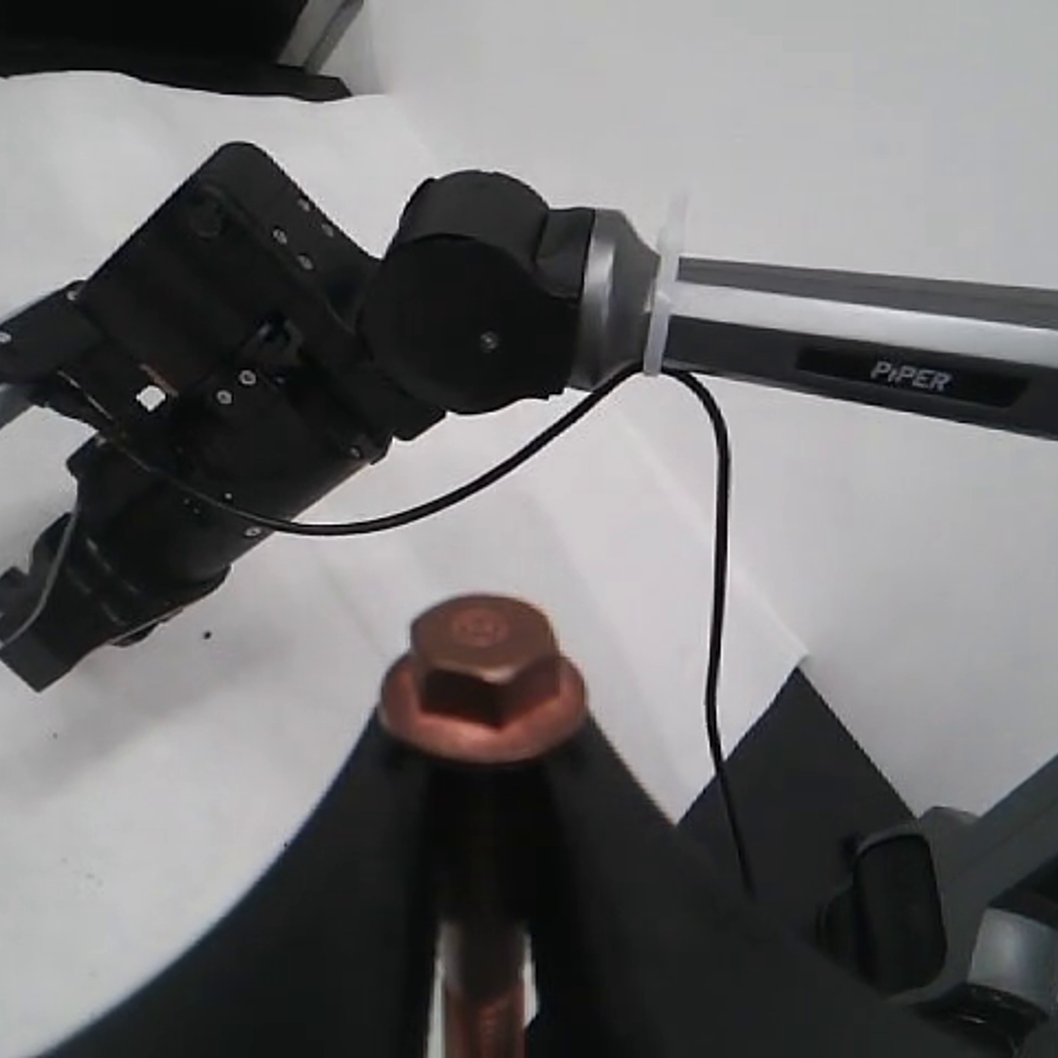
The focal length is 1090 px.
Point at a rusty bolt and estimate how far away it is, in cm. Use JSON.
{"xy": [488, 693], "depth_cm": 9.6}
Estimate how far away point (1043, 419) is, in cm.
25.9
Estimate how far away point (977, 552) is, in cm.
76.4
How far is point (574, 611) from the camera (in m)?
0.706
